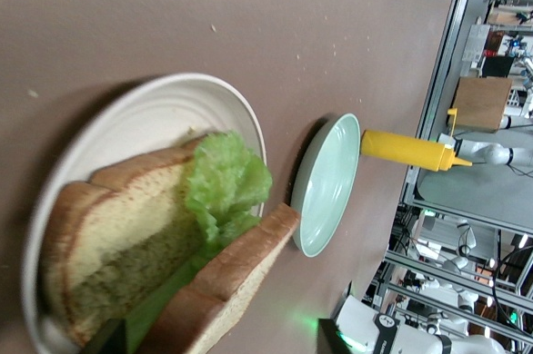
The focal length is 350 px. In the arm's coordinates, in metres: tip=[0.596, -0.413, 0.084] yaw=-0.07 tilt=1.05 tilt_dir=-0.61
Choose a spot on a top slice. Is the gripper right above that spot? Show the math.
Top slice: pixel (215, 324)
Going straight down, the gripper lands at: (120, 270)
Offset right in the picture ≈ -0.002 m
Offset up in the picture ≈ 0.005 m (measured parallel to the ground, though from here the point appears below the landing spot)
Picture right, in the arm's axes = (cos(yaw), sin(yaw)) = (cos(-0.07), sin(-0.07)) = (0.998, -0.070)
Picture up, in the arm's axes = (-sin(yaw), cos(yaw)) = (0.070, 0.998)
Move = offset right × picture right + offset up × picture up = -0.002 × (0.998, -0.070) + 0.005 × (0.070, 0.998) = (-0.002, 0.005) m
New position = tip + move = (0.596, -0.413) + (-0.002, 0.005) = (0.594, -0.408) m
Distance to move = √((-0.002)² + 0.005²) = 0.005 m
Lined up (within 0.02 m)? 0.005 < 0.02, so yes
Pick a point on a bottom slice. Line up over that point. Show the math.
Bottom slice: pixel (120, 245)
Going straight down, the gripper lands at: (120, 270)
Offset right in the picture ≈ 0.005 m
Offset up in the picture ≈ 0.015 m
Picture right, in the arm's axes = (cos(yaw), sin(yaw)) = (cos(-0.07), sin(-0.07)) = (0.998, -0.070)
Picture up, in the arm's axes = (-sin(yaw), cos(yaw)) = (0.070, 0.998)
Move = offset right × picture right + offset up × picture up = 0.005 × (0.998, -0.070) + 0.015 × (0.070, 0.998) = (0.006, 0.015) m
New position = tip + move = (0.596, -0.413) + (0.006, 0.015) = (0.602, -0.398) m
Distance to move = √(0.006² + 0.015²) = 0.016 m
Lined up before moving (within 0.02 m)? 0.016 < 0.02, so yes
